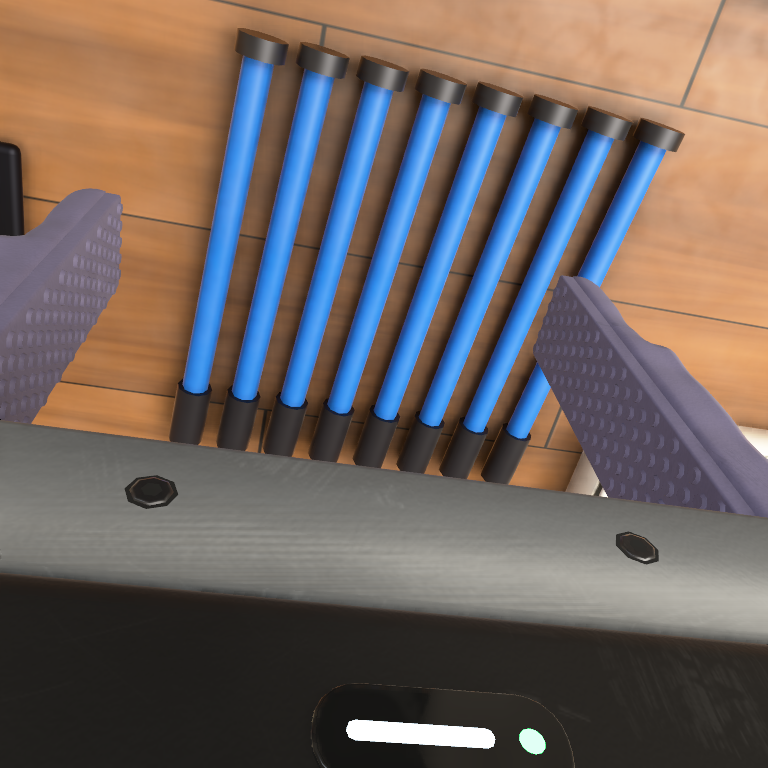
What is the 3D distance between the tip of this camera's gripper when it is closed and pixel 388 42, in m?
0.243

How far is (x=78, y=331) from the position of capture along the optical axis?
146 mm

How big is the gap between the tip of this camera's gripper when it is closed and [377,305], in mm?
246

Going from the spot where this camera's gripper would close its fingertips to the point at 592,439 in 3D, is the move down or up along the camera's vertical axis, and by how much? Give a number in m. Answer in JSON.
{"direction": "down", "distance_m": 0.039}

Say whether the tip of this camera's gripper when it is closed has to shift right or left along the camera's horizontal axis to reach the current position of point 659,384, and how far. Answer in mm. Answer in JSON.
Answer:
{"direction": "right", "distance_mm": 64}

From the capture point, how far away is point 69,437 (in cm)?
7.2

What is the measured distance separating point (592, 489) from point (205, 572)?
46.5 centimetres

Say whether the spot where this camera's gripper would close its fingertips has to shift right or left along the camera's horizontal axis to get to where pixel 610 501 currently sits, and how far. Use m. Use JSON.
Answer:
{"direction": "right", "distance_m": 0.037}

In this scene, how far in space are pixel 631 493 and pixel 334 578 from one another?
0.088 metres

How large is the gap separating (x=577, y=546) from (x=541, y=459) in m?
0.461

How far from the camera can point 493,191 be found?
417 mm

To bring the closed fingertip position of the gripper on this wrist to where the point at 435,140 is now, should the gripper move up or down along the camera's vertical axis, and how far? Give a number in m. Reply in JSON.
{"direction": "up", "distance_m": 0.104}

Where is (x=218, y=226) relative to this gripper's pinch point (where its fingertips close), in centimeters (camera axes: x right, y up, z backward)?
(-8.2, 6.1, -21.4)

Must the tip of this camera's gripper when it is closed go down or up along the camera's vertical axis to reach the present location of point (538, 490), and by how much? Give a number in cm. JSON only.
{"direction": "down", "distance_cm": 3.9}

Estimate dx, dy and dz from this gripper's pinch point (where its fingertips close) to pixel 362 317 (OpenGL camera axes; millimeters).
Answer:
(-3, 14, -250)

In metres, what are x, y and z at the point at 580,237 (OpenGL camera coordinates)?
(0.121, 0.090, -0.436)

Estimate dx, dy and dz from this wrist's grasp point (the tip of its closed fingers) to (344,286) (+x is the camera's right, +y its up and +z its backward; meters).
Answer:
(-0.014, 0.034, -0.258)

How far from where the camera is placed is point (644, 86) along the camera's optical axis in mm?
393

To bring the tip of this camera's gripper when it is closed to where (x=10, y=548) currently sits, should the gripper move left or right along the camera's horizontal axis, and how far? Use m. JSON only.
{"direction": "left", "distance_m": 0.020}

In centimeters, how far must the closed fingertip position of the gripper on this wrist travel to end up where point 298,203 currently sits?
22.6
